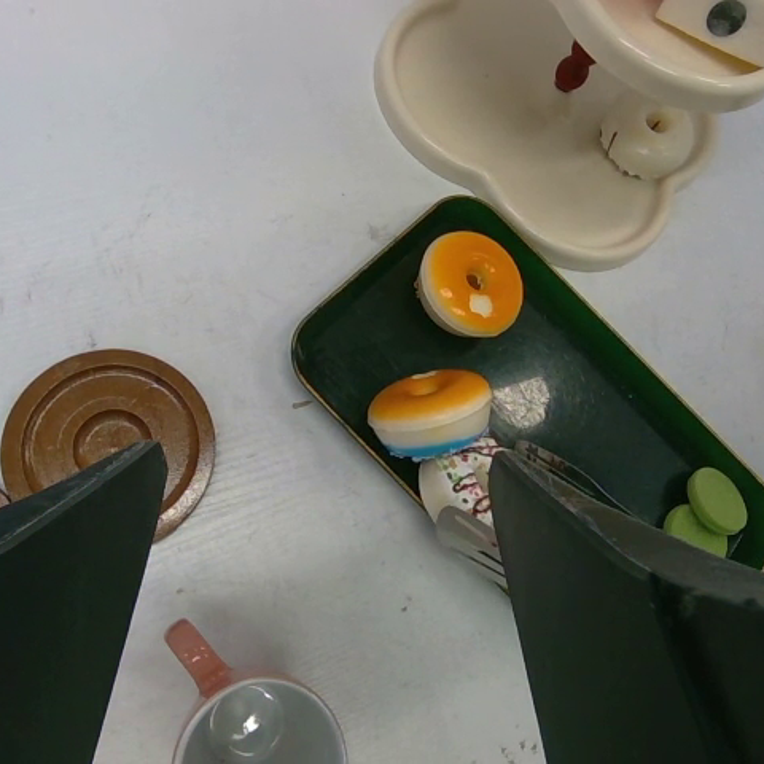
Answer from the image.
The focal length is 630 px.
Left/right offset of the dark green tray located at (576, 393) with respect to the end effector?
Right 0.155 m
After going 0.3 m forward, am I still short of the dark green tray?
No
